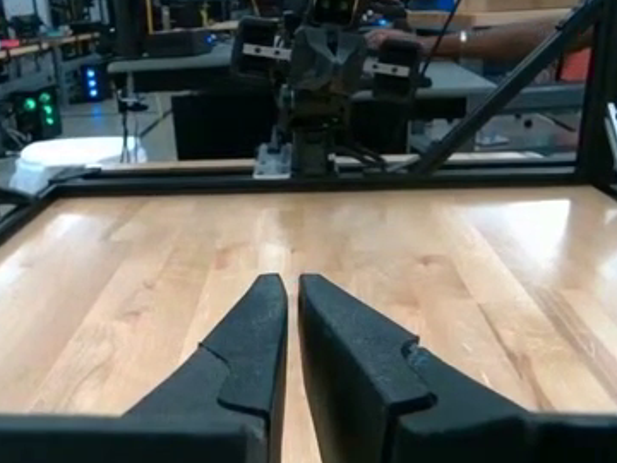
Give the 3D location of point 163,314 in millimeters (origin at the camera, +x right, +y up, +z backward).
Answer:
(-131, -75, -491)

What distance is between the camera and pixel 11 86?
166.98 inches

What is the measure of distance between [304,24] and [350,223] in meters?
0.24

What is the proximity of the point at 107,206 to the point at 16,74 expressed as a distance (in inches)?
178.43

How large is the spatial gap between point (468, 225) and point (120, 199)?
1.578 ft

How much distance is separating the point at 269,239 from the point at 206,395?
587 millimetres

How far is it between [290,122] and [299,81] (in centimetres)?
15.1

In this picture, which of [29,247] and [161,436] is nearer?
[161,436]

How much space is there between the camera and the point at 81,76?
4.83 m

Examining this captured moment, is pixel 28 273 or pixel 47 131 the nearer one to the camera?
pixel 28 273

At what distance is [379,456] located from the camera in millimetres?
69

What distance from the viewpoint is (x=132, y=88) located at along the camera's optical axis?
118.6cm

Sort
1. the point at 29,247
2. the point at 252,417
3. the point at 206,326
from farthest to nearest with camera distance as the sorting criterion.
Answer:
the point at 29,247, the point at 206,326, the point at 252,417

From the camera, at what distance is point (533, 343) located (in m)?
0.45

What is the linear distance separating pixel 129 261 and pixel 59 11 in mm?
4891

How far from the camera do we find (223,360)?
2.76 inches

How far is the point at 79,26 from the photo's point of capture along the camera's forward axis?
4.65 metres

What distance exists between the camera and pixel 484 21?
6.341 feet

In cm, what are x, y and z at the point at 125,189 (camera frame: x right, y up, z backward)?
(-27.4, 6.3, -80.3)

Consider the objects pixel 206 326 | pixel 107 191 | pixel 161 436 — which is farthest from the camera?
pixel 107 191

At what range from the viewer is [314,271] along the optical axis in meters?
0.57

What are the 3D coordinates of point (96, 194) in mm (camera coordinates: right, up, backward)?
(-319, 55, -805)

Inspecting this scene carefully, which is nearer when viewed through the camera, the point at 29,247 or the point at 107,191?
the point at 29,247
